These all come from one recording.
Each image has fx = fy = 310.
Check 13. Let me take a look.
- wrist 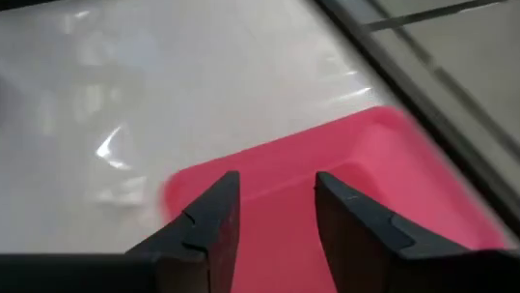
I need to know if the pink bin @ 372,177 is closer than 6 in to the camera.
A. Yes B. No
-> B. No
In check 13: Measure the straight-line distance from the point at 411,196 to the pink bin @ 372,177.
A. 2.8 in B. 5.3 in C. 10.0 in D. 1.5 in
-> D. 1.5 in
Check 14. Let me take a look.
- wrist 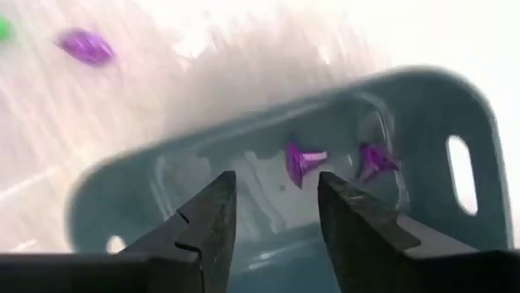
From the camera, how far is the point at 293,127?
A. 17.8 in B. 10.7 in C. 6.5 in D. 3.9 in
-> C. 6.5 in
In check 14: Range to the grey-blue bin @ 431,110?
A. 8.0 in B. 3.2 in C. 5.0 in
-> C. 5.0 in
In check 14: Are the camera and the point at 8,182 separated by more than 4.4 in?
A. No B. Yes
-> B. Yes
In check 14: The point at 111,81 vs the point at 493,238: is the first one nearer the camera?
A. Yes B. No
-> B. No
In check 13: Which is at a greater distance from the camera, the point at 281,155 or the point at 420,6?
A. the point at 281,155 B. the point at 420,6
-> B. the point at 420,6
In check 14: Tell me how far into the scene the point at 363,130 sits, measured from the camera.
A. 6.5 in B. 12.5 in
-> A. 6.5 in
